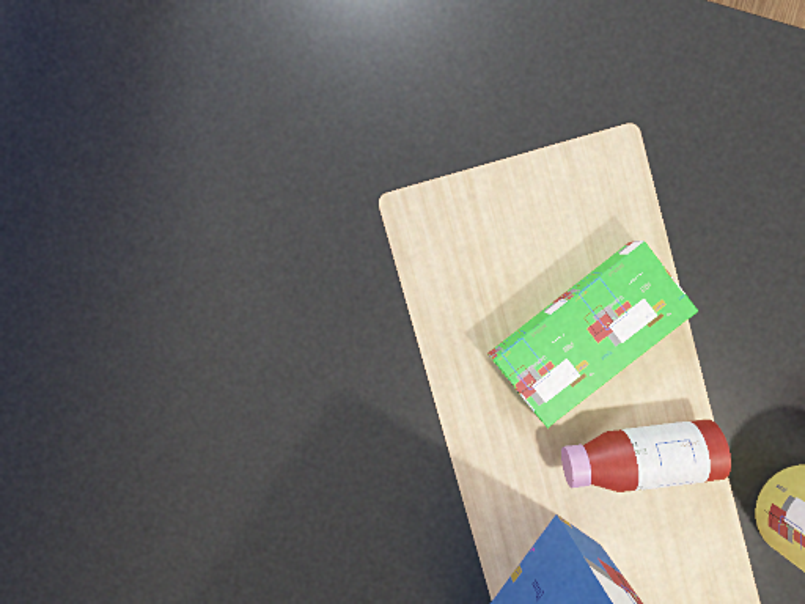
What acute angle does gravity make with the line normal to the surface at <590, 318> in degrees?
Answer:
0°.
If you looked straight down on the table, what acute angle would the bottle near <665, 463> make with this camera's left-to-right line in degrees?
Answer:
7°.
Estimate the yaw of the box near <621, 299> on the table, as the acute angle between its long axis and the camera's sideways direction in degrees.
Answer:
38°.
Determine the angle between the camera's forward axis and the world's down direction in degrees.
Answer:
4°.
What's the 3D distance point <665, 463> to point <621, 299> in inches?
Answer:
4.7 inches.
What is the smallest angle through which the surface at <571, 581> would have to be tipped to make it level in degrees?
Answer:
90°.
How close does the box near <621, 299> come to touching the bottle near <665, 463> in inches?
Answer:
0.9 inches.
